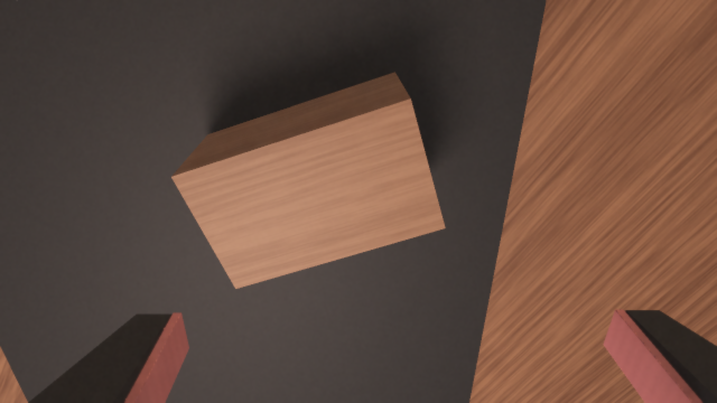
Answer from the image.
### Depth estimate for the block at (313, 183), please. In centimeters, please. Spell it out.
sixteen centimetres

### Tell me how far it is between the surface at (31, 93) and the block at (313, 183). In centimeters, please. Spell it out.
fourteen centimetres

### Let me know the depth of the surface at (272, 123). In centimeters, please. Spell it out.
eighteen centimetres

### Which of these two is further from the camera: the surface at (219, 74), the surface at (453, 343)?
the surface at (453, 343)

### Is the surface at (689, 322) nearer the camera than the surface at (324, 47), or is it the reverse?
the surface at (324, 47)

